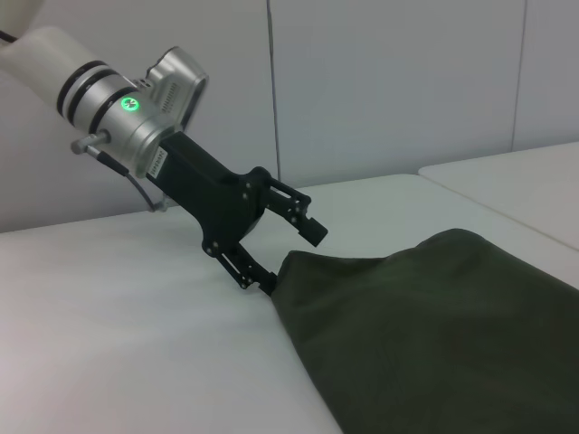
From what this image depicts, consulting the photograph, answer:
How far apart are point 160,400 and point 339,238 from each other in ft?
0.938

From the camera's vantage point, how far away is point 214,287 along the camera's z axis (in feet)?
1.635

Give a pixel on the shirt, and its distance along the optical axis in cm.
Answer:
[435,317], 42.3 cm

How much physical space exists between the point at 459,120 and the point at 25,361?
671 millimetres

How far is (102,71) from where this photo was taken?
43.7 cm

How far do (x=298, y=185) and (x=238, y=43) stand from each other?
0.694 feet

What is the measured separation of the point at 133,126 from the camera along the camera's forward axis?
43.0 cm

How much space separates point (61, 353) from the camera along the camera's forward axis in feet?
1.352

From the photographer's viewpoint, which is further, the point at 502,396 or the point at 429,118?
the point at 429,118

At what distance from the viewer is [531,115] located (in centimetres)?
87.8

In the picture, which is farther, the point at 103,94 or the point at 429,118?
the point at 429,118

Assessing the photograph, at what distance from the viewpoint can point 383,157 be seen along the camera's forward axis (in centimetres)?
81.7

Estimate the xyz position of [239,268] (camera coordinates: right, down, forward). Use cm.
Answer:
(-4.8, 4.4, 47.3)

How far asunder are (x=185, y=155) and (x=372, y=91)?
1.357 ft

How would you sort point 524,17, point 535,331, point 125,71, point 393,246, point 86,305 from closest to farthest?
point 535,331
point 86,305
point 393,246
point 125,71
point 524,17

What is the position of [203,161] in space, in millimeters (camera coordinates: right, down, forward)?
(-72, -45, 434)

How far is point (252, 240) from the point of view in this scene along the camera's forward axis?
23.54 inches

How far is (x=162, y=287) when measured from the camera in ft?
1.655
